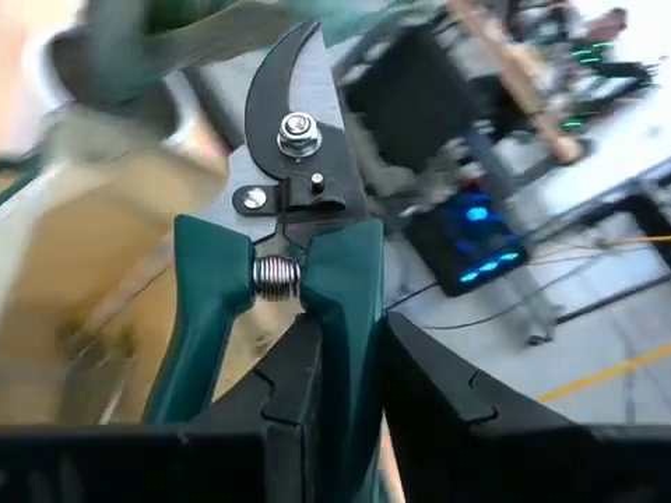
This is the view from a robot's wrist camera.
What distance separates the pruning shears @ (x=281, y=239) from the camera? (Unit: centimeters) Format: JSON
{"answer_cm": 11}
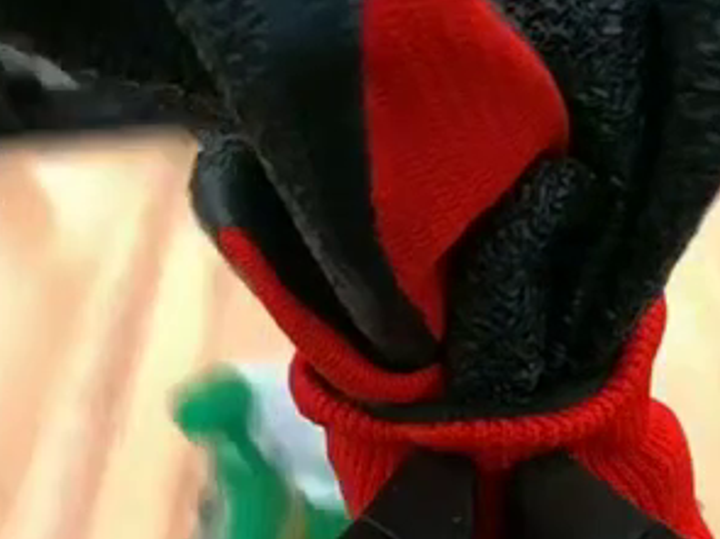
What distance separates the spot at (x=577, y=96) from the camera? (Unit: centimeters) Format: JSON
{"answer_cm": 9}
